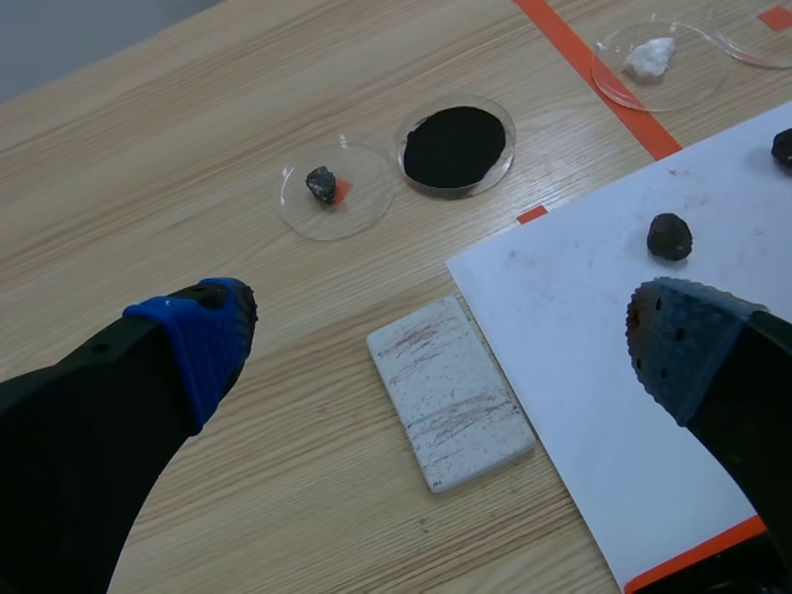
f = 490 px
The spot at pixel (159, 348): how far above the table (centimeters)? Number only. 21.2
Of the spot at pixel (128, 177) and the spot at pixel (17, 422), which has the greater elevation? spot at pixel (17, 422)
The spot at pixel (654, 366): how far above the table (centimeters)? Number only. 18.1
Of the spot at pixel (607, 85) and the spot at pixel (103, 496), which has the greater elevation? spot at pixel (103, 496)
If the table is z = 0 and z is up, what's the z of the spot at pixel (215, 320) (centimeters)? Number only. 20.3
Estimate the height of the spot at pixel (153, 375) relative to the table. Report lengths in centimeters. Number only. 21.2
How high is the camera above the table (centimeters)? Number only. 28.3
